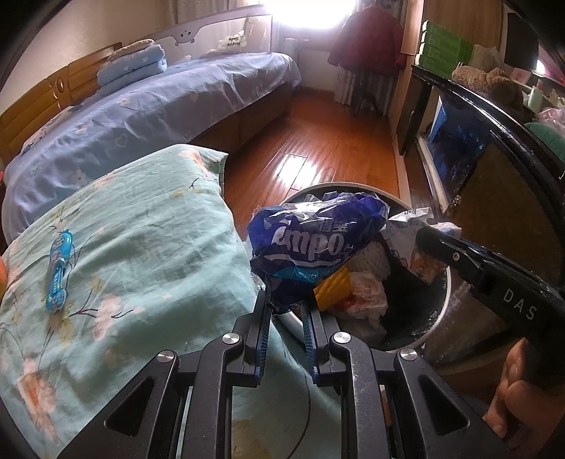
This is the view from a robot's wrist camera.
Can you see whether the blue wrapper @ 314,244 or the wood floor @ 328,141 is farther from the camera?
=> The wood floor.
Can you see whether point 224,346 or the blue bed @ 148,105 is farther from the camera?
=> The blue bed @ 148,105.
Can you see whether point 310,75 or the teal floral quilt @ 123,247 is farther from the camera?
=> Point 310,75.
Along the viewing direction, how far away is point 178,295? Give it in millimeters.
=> 133 millimeters.
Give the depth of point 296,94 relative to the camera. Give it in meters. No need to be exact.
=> 1.82 meters.
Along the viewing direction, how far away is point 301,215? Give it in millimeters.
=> 107 millimeters.
